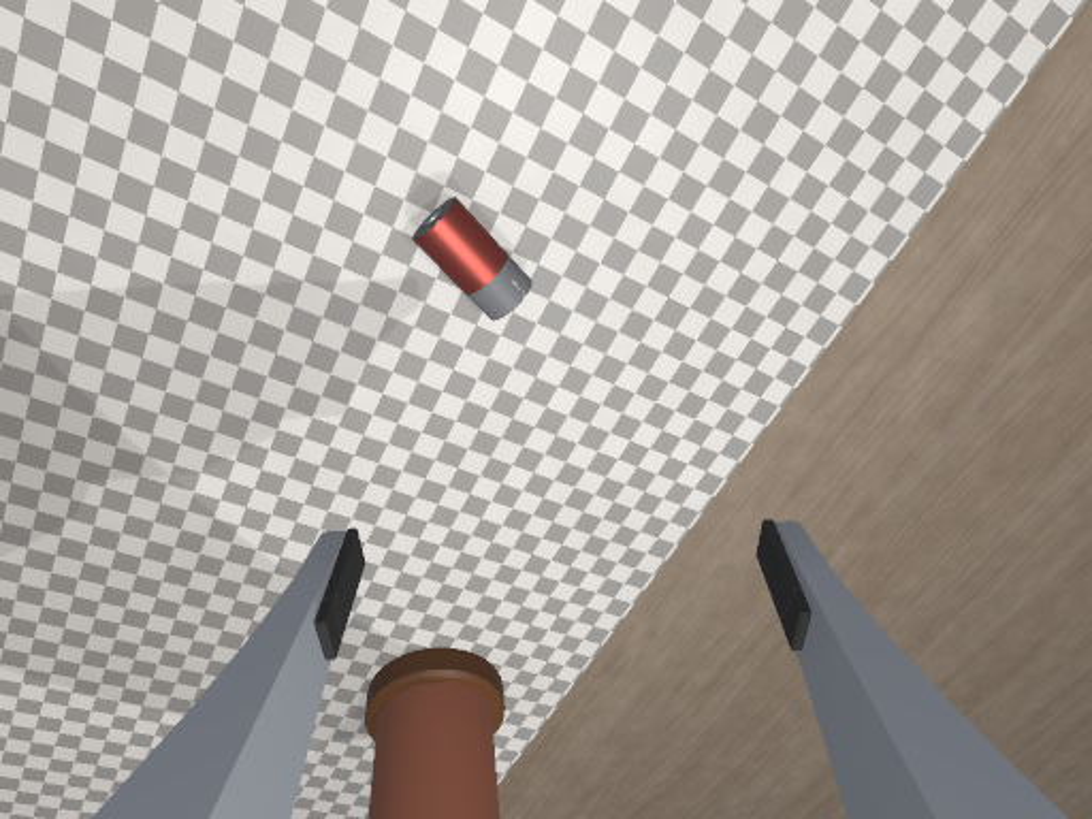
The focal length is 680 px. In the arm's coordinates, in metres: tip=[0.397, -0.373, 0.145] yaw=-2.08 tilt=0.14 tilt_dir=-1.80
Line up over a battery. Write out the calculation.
Battery: pixel (472, 259)
Where the gripper would land: (491, 249)
Offset right in the image ≈ -0.009 m
Offset up in the image ≈ -0.003 m
Image right, in the arm's axes = (cos(yaw), sin(yaw)) = (cos(-2.08), sin(-2.08)) = (-0.487, -0.873)
Image up, in the arm's axes = (-sin(yaw), cos(yaw)) = (0.873, -0.487)
Move = offset right * image right + offset up * image up = -0.009 * (-0.487, -0.873) + (-0.003) * (0.873, -0.487) = (0.002, 0.009) m
Target = tip + move = (0.397, -0.373) + (0.002, 0.009) = (0.399, -0.364) m
Length of the move = sqrt(0.002^2 + 0.009^2) = 0.009 m
Lined up already (within 0.02 m)? 0.009 < 0.02, so yes
